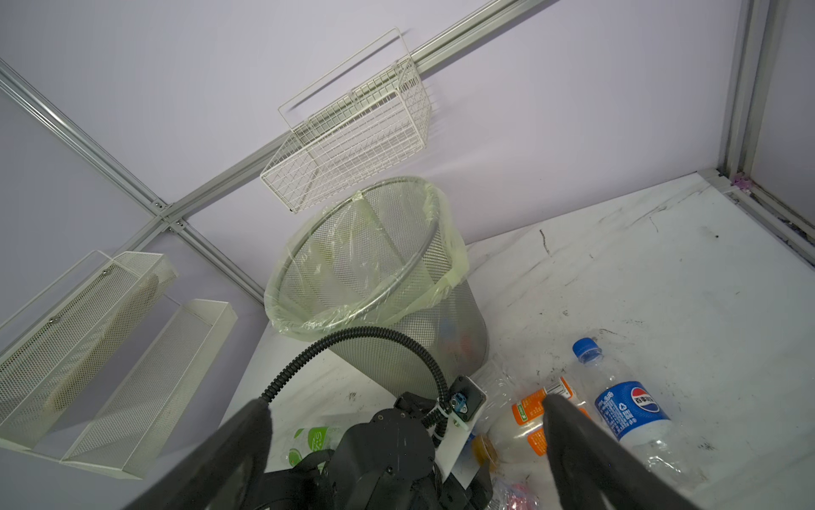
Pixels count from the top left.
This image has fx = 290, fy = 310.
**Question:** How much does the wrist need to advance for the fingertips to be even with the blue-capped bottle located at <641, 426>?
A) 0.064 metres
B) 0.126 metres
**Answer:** B) 0.126 metres

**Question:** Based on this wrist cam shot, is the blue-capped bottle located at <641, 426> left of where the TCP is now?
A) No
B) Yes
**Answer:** A) No

